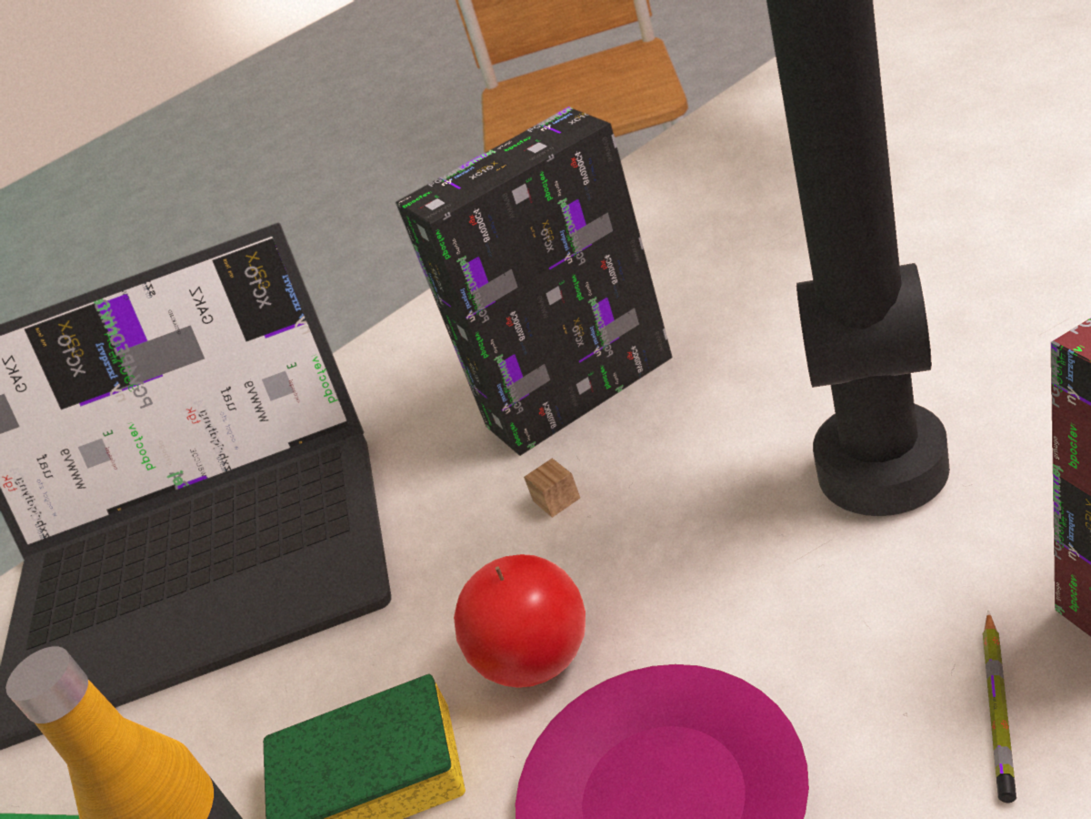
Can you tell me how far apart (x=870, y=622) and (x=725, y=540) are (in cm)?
12.1

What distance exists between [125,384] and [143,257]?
2913 millimetres

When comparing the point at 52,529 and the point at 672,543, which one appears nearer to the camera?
the point at 672,543

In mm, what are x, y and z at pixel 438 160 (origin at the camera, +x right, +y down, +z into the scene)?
(-334, -778, 3625)

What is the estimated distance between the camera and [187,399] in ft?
3.176

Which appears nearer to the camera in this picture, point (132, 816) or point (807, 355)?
point (132, 816)

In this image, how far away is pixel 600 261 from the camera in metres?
0.883

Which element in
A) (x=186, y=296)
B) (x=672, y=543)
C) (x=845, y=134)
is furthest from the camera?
(x=186, y=296)

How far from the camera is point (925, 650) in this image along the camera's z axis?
2.225 feet

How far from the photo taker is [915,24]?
132.8cm

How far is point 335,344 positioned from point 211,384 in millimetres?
1987

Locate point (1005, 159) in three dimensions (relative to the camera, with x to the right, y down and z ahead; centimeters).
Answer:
(41.9, -22.8, 105.8)

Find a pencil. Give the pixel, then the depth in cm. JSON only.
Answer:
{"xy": [998, 713], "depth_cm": 62.5}

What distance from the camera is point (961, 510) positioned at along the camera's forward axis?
0.753m

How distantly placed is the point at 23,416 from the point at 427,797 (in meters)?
0.509

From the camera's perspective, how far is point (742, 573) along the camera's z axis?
30.02 inches

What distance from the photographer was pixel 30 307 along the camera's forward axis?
3.627 m

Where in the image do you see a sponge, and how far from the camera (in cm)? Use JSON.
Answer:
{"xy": [366, 758], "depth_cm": 68.9}

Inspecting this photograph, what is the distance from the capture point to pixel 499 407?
893mm
